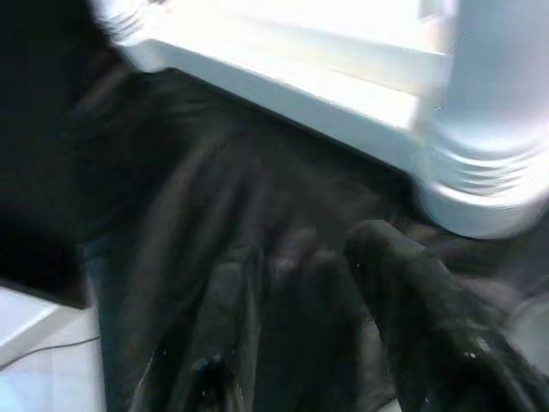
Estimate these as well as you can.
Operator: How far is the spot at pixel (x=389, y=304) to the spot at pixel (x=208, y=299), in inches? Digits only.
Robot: 1.5
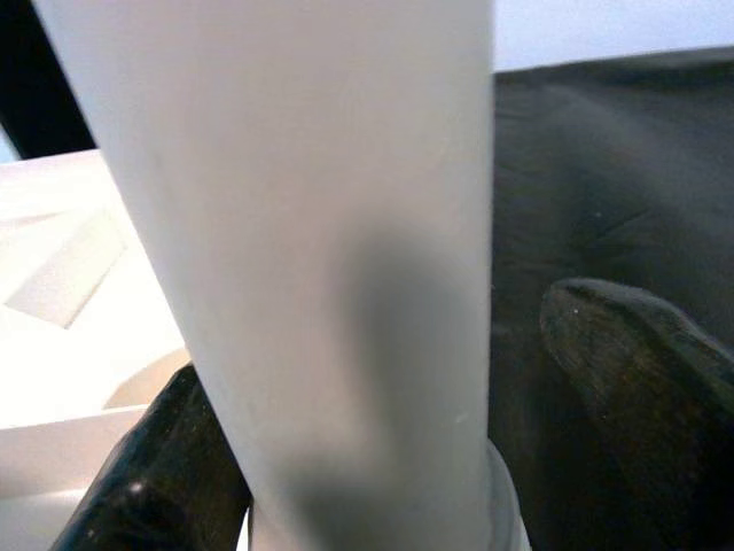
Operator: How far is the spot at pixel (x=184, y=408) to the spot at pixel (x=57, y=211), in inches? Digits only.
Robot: 11.7
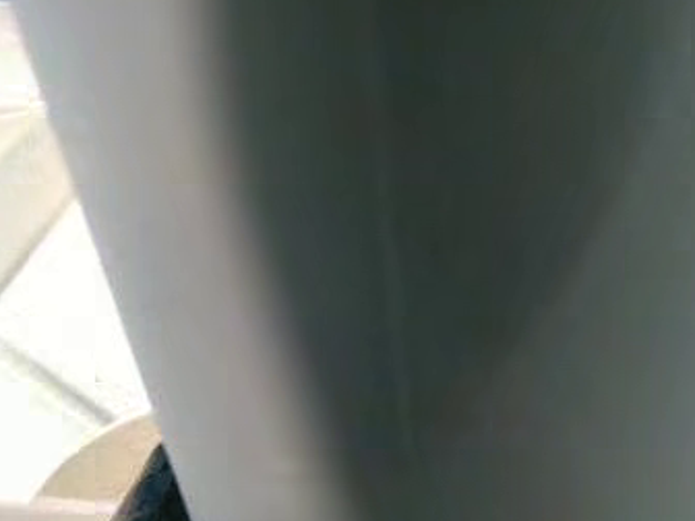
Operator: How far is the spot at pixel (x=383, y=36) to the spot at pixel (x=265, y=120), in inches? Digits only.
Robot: 0.3
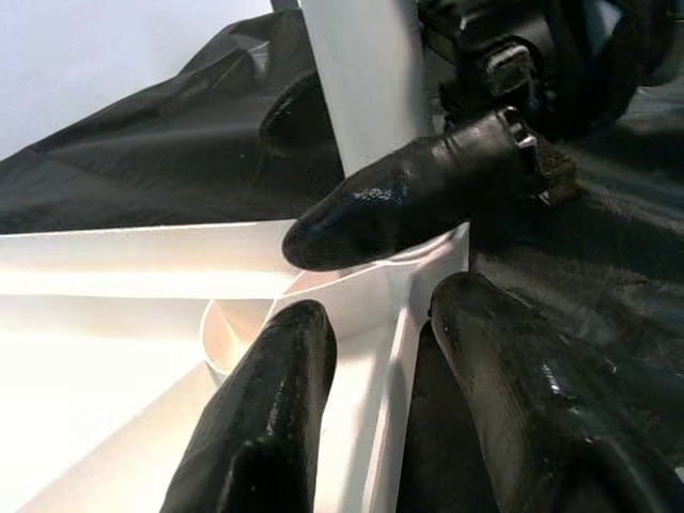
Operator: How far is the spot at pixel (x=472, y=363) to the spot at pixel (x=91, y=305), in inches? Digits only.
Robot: 7.6
